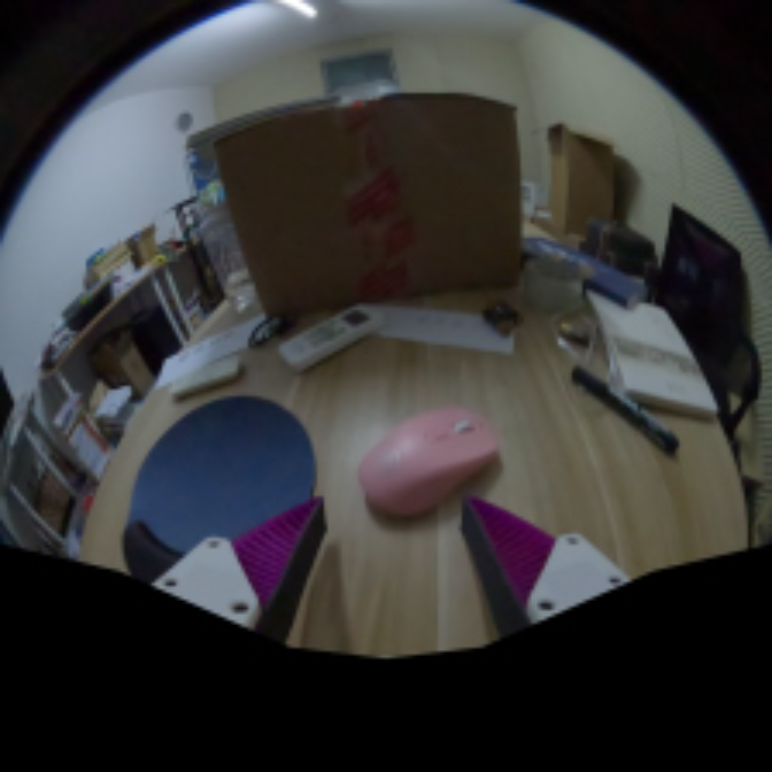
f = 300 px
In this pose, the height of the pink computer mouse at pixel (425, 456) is three centimetres.
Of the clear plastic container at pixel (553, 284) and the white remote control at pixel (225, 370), the clear plastic container is taller.
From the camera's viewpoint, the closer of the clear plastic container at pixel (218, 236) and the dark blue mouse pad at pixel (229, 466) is the dark blue mouse pad.
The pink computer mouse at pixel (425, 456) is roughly six centimetres across.
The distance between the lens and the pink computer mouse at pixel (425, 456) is twenty centimetres.
